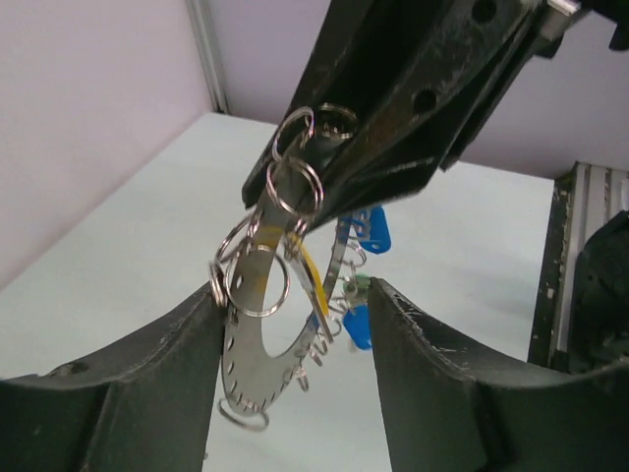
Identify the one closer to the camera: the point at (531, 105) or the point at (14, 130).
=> I'd say the point at (14, 130).
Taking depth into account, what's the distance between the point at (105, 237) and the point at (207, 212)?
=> They're about 170 millimeters apart.
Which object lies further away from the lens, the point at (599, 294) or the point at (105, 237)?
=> The point at (105, 237) is farther.
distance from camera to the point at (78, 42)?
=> Close to 636 millimeters.
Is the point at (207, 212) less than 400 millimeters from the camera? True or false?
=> False
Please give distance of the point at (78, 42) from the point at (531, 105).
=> The distance is about 727 millimeters.
